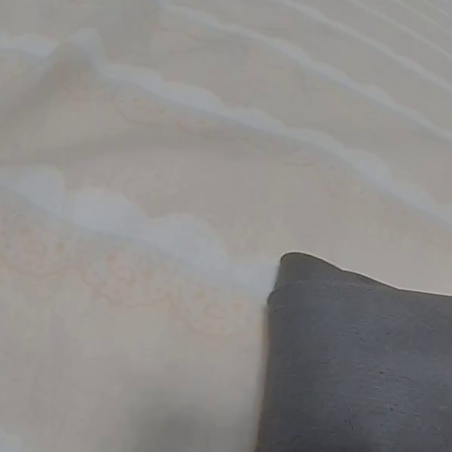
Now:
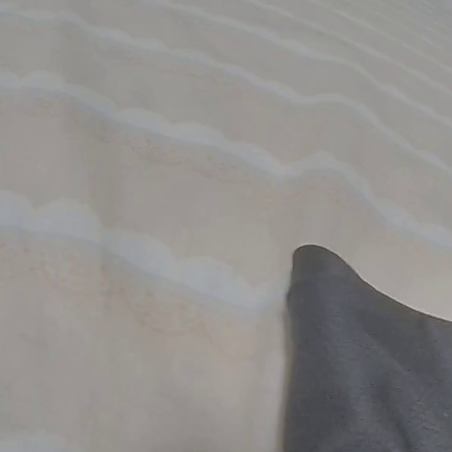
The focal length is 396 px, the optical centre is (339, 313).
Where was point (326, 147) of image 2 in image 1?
[335, 117]
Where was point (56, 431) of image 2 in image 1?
[34, 431]
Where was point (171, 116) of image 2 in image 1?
[168, 77]
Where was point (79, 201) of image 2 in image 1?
[62, 170]
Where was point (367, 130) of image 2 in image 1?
[378, 100]
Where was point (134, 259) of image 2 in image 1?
[123, 236]
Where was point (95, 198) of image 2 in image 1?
[80, 166]
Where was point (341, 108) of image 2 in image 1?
[351, 75]
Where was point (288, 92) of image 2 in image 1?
[296, 57]
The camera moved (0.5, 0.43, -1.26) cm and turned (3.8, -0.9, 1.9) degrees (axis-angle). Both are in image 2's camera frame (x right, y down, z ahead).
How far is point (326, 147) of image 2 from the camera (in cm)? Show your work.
Same point in image 1: (335, 117)
Lens distortion: too large to triangulate
Depth by eye ≈ 20.6 cm
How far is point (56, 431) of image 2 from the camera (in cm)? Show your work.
Same point in image 1: (34, 431)
Lens distortion: too large to triangulate
Depth by eye ≈ 8.9 cm
